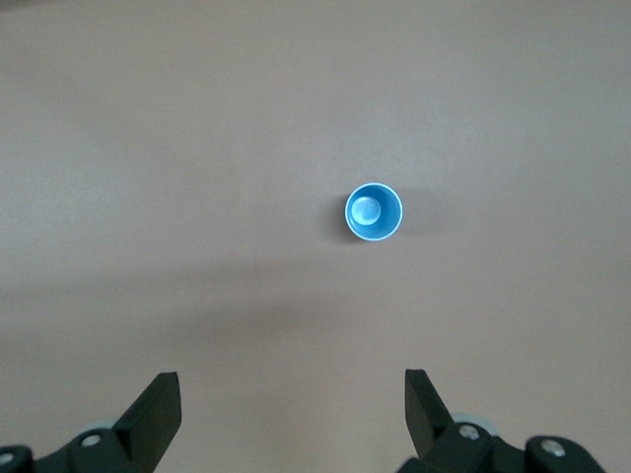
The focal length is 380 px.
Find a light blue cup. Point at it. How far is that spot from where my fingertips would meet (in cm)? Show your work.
Where the fingertips would meet: at (292, 376), depth ≈ 16.4 cm
Light blue cup: at (373, 206), depth ≈ 62.2 cm
Forward = object depth − fingertip depth = 62.2 − 16.4 = 45.8 cm
Right of the fingertips ≈ 10.0 cm
Down from the fingertips ≈ -11.1 cm
Straight-line distance = √(forward² + right² + down²) = √(45.8² + 10.0² + (-11.1)²) = 48.2 cm
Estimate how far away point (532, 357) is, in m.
0.642
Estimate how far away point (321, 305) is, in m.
0.646
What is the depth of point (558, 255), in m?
0.621
